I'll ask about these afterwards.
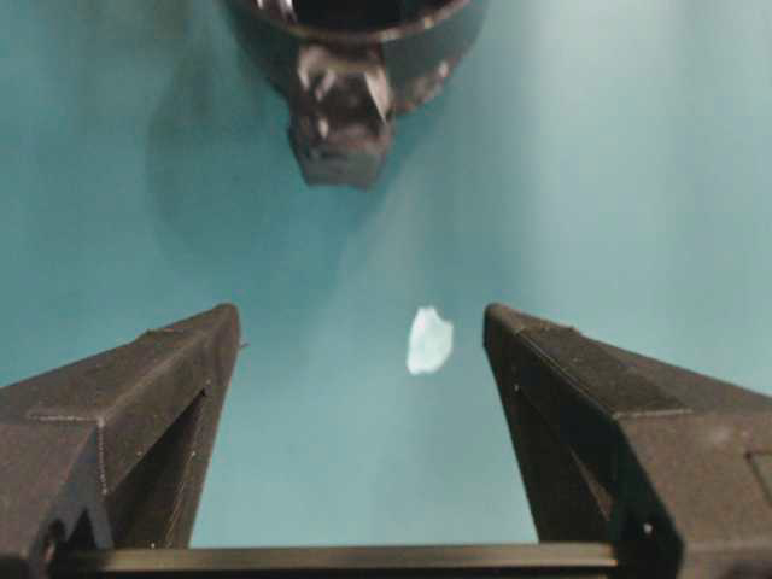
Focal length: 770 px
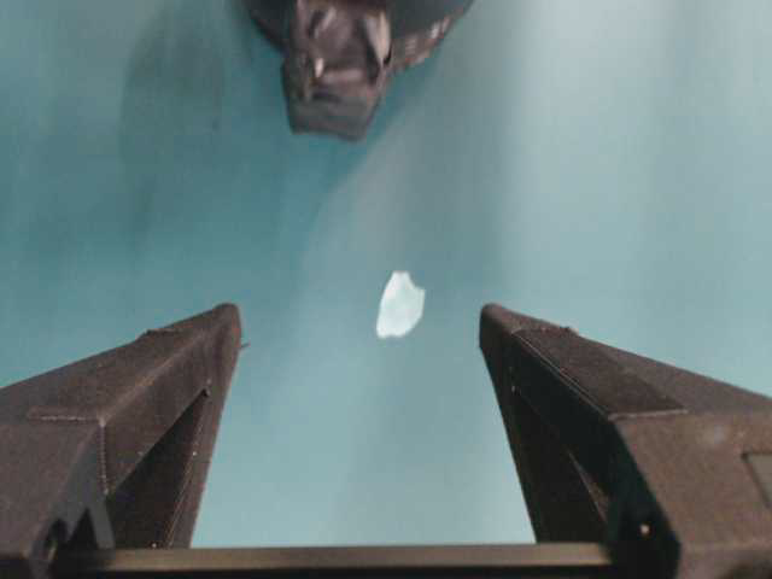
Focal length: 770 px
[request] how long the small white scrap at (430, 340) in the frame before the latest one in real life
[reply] 1.8 cm
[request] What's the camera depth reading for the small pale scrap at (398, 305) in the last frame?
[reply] 20.8 cm
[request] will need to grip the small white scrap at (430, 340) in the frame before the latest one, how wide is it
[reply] 1.2 cm
